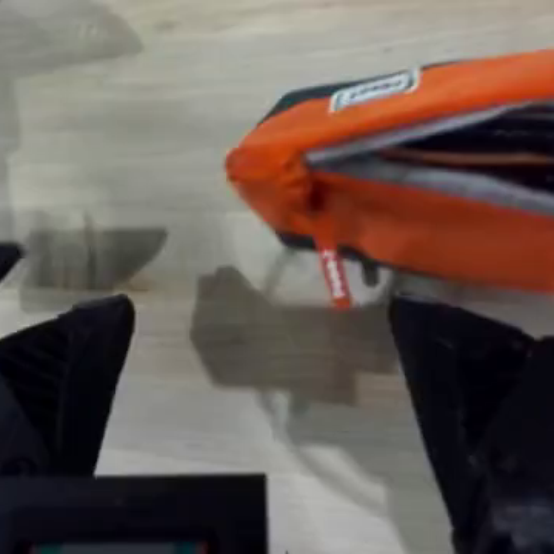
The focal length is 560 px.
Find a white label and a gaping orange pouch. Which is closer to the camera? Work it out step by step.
White label: at (399, 83), depth ≈ 22.4 cm
Gaping orange pouch: at (385, 170), depth ≈ 19.4 cm
Depths: 19.4 < 22.4
Answer: gaping orange pouch
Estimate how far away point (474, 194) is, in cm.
18.6
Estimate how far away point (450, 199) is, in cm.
19.0
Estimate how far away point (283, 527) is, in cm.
30.0
